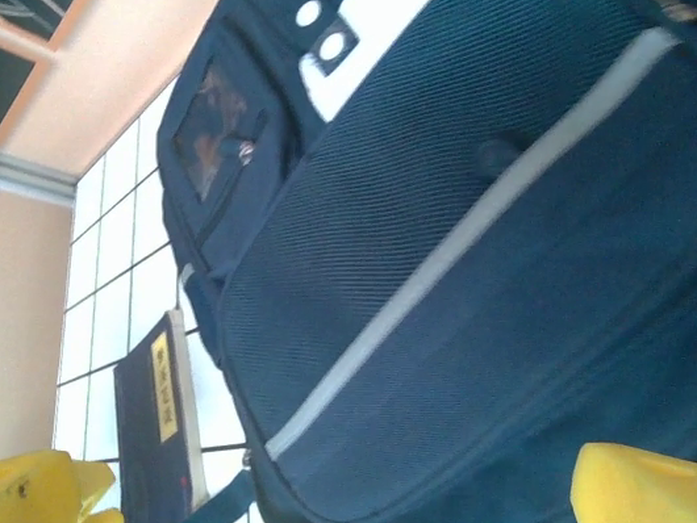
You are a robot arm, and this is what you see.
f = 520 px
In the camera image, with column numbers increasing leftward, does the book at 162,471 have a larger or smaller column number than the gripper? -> larger
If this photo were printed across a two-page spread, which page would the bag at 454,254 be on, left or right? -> right
